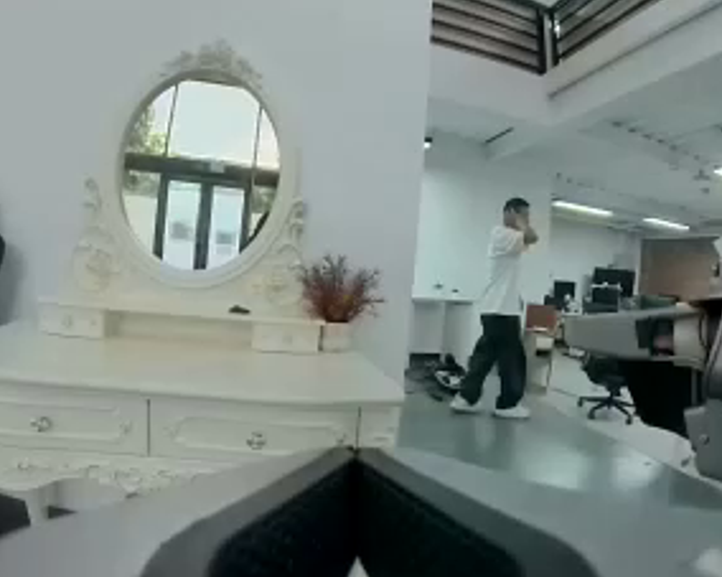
1. How far from the camera would you say the spot at (136, 125) is? Measure in feet. A rough figure will do. Digits only.
3
2. Work out how much farther the spot at (585, 102) lies from the camera than the spot at (85, 90) does. Measure in feet. A rough figure will do. Digits only.
5
3. Judge whether the spot at (466, 16) lies more than 4 feet away from the camera. (Y/N)
Y.
4. distance camera the spot at (606, 54)
Measure in feet. A rough figure will do. Digits only.
7
5. Depth of the spot at (247, 306) from the viewer? Measure in feet. A rough figure will do. Digits only.
3
6. depth of the spot at (532, 39)
Measure in feet. A rough figure will do. Digits only.
10
7. Please estimate how far the spot at (532, 39) lies from the spot at (466, 16). Measure in feet. A rough figure will do. Digits only.
2
